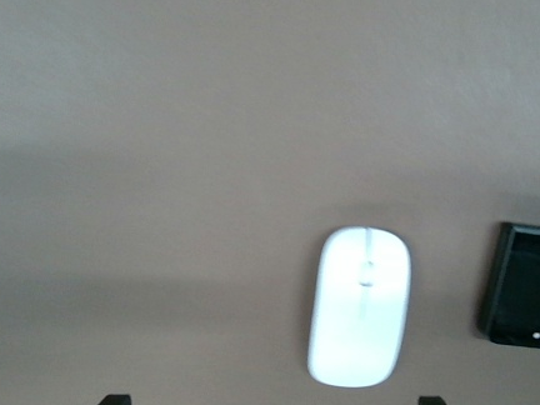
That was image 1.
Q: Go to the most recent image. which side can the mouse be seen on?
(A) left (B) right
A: B
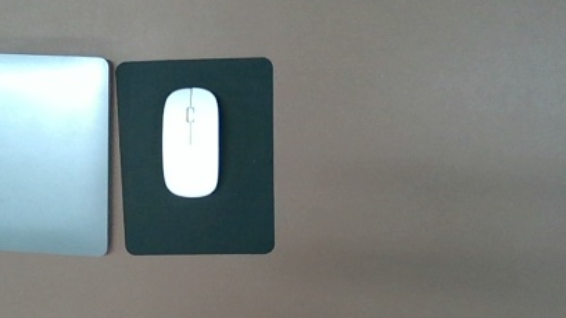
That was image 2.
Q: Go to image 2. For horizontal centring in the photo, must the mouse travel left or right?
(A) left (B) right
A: B
